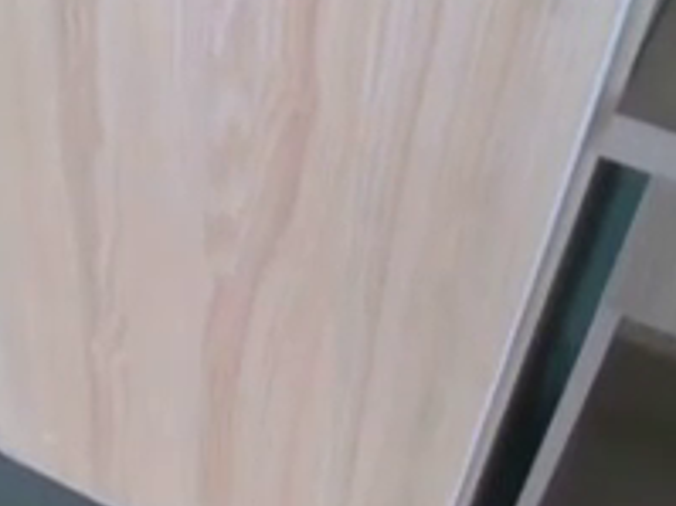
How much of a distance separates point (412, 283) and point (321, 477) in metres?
0.234

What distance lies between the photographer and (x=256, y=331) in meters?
0.775

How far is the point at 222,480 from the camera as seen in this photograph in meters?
0.916

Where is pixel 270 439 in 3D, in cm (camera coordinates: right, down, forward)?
(-5.4, 14.6, 85.0)

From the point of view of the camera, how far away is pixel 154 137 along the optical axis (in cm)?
69.6

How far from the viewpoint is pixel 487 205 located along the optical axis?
0.632 meters

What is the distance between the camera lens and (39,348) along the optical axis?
2.945 ft

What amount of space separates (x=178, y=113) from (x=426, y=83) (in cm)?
16.1

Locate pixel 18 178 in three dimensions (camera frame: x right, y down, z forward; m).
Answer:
(-0.227, -0.051, 0.772)

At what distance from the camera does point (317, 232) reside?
694mm

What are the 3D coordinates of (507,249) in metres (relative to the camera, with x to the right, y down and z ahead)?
(0.093, 0.001, 0.646)

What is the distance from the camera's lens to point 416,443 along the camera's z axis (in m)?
0.786

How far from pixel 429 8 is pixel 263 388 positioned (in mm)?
348

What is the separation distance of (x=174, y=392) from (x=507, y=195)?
13.88 inches

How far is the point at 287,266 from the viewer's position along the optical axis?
0.721 meters

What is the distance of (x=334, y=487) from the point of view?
2.806ft
